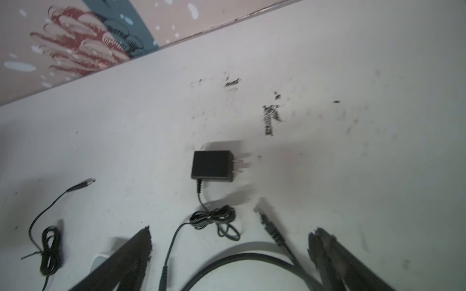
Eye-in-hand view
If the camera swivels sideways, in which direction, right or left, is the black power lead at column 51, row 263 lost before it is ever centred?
right
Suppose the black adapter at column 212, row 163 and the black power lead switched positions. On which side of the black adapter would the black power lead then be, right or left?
right
